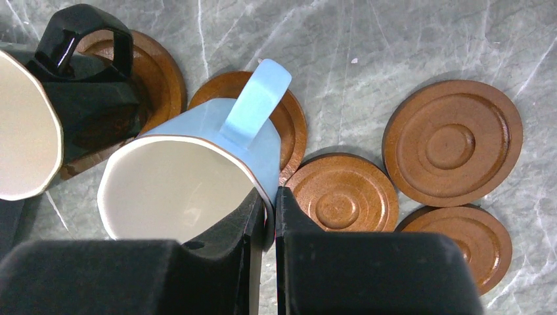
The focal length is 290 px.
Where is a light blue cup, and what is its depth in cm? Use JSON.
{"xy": [180, 176], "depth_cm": 17.0}
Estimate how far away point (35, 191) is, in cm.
15.5
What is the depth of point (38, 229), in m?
0.316
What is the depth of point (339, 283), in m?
0.030
